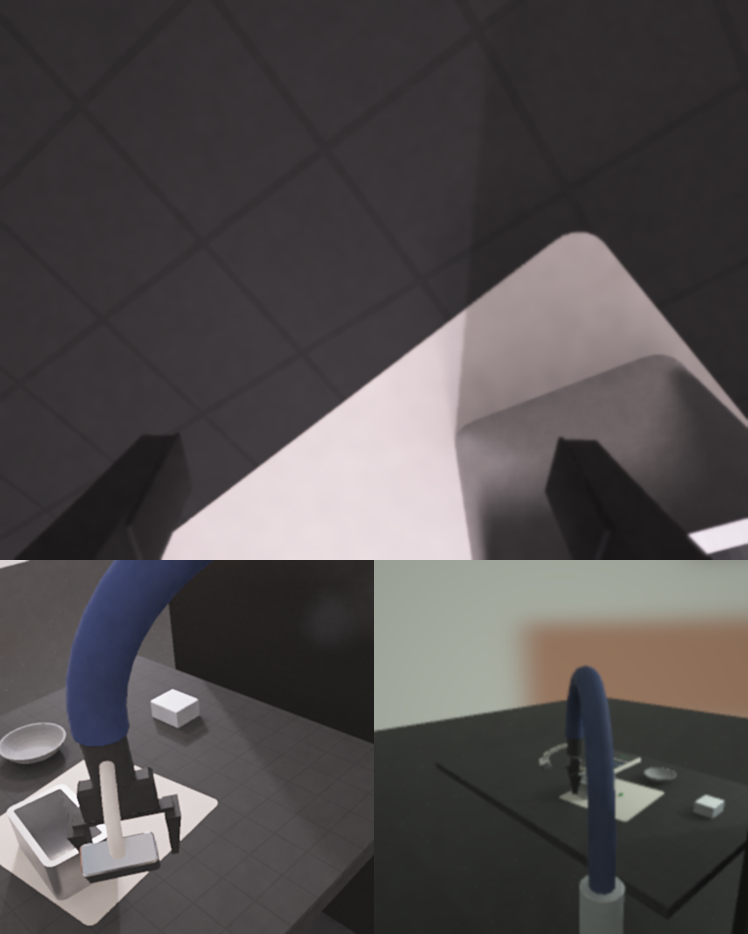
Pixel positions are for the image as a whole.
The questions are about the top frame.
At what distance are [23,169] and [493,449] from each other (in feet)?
0.571

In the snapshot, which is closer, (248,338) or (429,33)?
(429,33)

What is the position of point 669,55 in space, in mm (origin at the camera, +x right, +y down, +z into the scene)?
(76, -58, 112)

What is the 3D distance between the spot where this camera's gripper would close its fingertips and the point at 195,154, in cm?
9.9

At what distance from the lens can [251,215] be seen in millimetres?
135

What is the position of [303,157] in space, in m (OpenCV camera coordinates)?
(-0.021, -0.036, 0.127)

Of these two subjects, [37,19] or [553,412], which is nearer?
[37,19]

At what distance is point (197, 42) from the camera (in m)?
0.117

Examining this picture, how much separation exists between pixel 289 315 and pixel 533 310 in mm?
81

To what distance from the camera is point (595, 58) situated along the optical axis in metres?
0.113

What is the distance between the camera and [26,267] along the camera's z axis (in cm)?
14.7

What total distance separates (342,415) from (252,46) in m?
0.125

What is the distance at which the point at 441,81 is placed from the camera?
117 mm

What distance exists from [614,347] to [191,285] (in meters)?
0.143

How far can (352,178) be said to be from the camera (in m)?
0.129

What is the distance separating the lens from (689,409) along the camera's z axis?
0.404ft

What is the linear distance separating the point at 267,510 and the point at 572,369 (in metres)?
0.139

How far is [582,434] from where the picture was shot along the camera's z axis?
13.4cm

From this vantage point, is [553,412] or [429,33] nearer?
[429,33]

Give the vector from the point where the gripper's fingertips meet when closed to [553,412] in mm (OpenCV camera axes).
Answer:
(61, 3, 47)

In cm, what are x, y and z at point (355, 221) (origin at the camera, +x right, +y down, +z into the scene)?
(-0.6, -1.8, 13.4)

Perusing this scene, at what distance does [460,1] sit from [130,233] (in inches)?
4.64

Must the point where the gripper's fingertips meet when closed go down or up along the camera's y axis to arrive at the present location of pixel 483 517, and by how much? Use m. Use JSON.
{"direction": "down", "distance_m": 0.028}

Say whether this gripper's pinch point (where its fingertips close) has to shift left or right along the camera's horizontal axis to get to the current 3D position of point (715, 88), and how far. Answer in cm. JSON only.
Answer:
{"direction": "right", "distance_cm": 9.0}

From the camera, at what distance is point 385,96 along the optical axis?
0.119m
